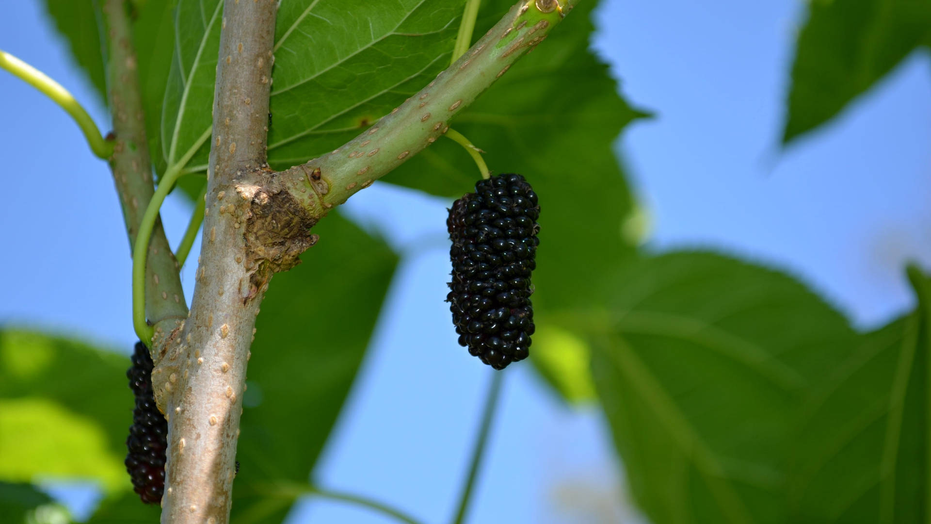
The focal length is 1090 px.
**Camera-to-ripe dark mulberry near (494, 269) range? Reply in plain English.**
It's 15.3 centimeters away.

**i need the depth for the green twig near (145, 237)
Reply in plain English.**
Roughly 15.4 centimeters.

**What's the depth of pixel (184, 155) in this frame? Reply in plain English.**
16.7 centimeters.

**What distance separates pixel (184, 155) from the green twig near (145, 237)? Reply in plain English.**
Around 1.8 centimeters, point to point.

**Is pixel (120, 108) in front of pixel (569, 139), as seen from the camera? Write 1 for yes and 0 for no.**
1

**Distance of pixel (379, 59) from the lens? Reply in plain English.**
Depth: 16.3 centimeters.

**Pixel (569, 139) from the ripe dark mulberry near (494, 269), distance? Reply in plain English.**
About 6.7 centimeters, straight-line.

